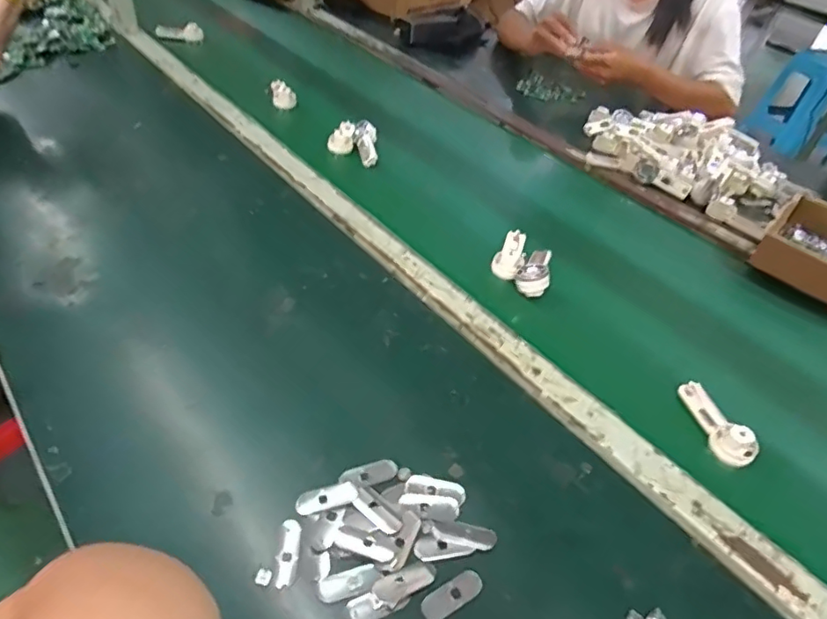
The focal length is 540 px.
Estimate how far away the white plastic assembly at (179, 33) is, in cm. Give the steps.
Edge pixels: (154, 32), (203, 32)
Physical size: about 10.4 cm
Size in pixels = 203 - 154 = 49 px
Distance from the camera = focal length * physical size / size in pixels = 540 * 10.4 / 49 = 114.6 cm
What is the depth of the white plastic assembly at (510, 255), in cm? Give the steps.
Edge pixels: (524, 233), (498, 278)
Physical size: about 6.8 cm
Size in pixels = sqrt((524 - 498)^2 + (278 - 233)^2) = 52 px
Distance from the camera = focal length * physical size / size in pixels = 540 * 6.8 / 52 = 70.6 cm
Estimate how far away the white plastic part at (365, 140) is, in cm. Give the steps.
Edge pixels: (364, 119), (366, 168)
Physical size: about 7.8 cm
Size in pixels = sqrt((366 - 364)^2 + (168 - 119)^2) = 49 px
Distance from the camera = focal length * physical size / size in pixels = 540 * 7.8 / 49 = 86.0 cm
